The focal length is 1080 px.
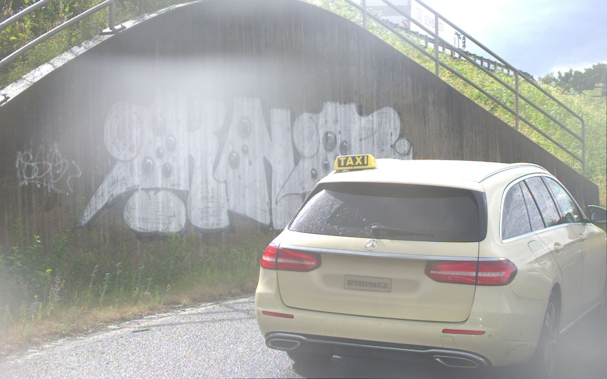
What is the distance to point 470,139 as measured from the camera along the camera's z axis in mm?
18769

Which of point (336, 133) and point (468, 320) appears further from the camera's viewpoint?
point (336, 133)

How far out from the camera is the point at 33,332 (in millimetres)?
8791

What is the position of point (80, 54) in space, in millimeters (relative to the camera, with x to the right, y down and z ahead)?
(-2592, -1530, 12684)

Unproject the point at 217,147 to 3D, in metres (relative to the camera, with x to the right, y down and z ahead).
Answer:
(-1.12, -0.51, 14.43)

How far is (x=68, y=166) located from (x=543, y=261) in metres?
6.76

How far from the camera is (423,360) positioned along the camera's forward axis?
6207 mm

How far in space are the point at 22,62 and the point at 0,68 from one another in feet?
1.02

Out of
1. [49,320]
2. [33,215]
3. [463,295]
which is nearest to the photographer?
[463,295]

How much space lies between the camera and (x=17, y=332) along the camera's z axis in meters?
8.98

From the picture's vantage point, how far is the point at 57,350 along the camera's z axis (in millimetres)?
8343

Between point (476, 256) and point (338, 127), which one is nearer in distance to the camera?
point (476, 256)

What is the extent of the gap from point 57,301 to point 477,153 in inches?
387

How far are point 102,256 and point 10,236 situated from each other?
1.43 metres

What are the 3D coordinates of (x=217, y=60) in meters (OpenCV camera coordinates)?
(-1.12, -1.66, 14.44)

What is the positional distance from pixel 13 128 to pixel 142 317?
292 centimetres

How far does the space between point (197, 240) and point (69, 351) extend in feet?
18.8

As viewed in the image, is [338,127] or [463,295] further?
[338,127]

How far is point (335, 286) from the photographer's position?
655 cm

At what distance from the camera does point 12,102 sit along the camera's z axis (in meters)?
11.6

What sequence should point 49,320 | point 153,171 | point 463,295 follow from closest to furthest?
point 463,295 < point 49,320 < point 153,171

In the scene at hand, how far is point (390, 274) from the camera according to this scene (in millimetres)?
6381

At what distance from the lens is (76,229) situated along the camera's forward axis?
12166mm
